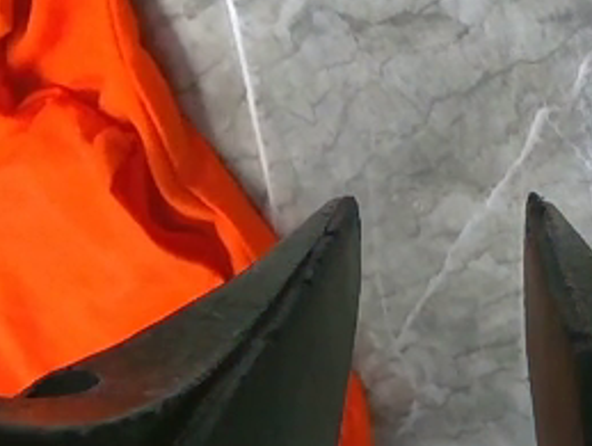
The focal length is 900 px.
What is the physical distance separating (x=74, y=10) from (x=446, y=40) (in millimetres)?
115

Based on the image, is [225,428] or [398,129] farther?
[398,129]

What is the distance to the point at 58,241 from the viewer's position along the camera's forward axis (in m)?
0.307

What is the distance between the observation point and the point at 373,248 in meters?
0.236

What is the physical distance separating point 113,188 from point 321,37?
0.246 feet

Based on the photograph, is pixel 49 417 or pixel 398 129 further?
pixel 398 129

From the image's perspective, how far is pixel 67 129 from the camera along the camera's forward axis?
0.869 ft

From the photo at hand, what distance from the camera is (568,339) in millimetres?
88

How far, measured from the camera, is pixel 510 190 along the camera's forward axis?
19.8 centimetres

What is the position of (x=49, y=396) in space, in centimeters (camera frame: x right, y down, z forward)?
(-1.9, 1.4, 7.9)

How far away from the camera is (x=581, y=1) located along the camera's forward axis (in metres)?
0.164

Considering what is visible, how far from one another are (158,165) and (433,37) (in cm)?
9.0

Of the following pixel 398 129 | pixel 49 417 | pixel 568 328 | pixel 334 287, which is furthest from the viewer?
pixel 398 129

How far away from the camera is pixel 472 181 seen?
0.670 feet

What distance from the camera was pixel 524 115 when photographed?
186 millimetres

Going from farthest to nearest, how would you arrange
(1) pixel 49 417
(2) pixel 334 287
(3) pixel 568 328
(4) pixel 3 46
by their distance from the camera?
(4) pixel 3 46 → (2) pixel 334 287 → (3) pixel 568 328 → (1) pixel 49 417

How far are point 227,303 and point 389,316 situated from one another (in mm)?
145

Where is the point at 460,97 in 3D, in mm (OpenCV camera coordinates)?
(36, -28, 194)

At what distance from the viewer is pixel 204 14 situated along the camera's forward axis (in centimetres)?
23.3

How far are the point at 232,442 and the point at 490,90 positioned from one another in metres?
0.126

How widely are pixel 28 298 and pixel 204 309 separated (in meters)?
0.265

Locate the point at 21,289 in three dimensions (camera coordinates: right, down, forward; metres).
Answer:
(-0.096, 0.022, 0.353)
